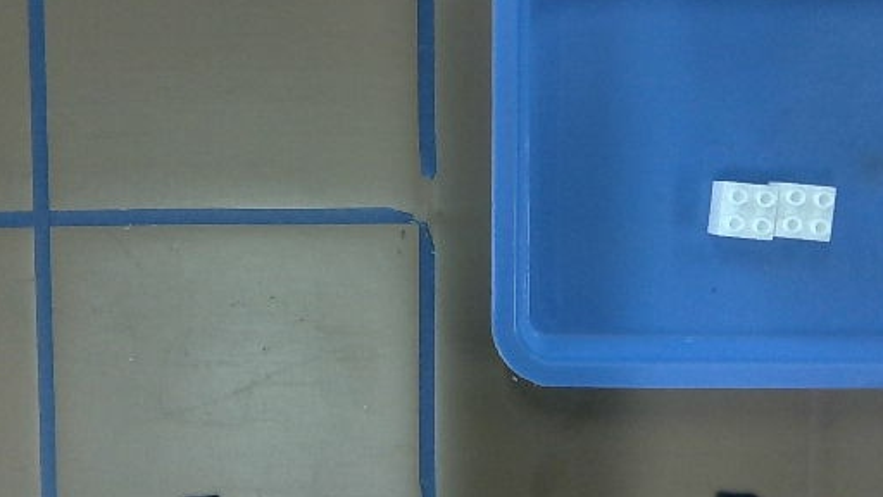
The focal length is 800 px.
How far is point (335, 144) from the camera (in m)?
0.491
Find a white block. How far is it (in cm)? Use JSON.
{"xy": [744, 207], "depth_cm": 46.6}
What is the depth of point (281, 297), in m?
0.497
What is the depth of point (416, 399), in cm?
49.8
